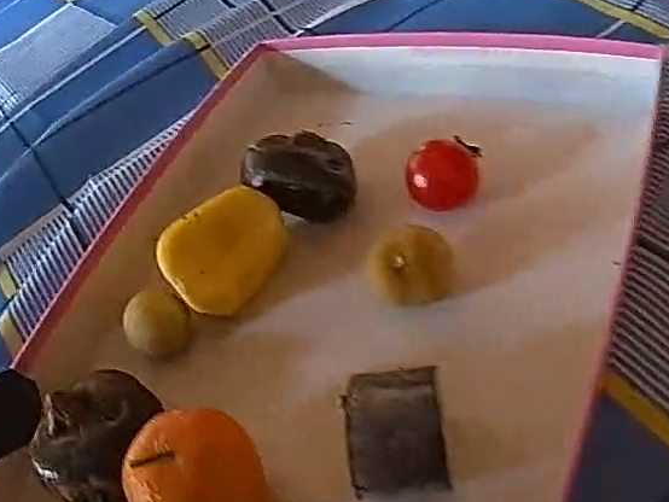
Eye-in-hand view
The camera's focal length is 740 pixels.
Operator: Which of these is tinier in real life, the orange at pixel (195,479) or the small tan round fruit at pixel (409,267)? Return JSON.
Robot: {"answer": "small tan round fruit"}
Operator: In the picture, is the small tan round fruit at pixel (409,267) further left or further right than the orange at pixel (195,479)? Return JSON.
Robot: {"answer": "right"}
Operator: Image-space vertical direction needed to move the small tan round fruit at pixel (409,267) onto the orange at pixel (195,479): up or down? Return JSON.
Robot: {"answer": "down"}
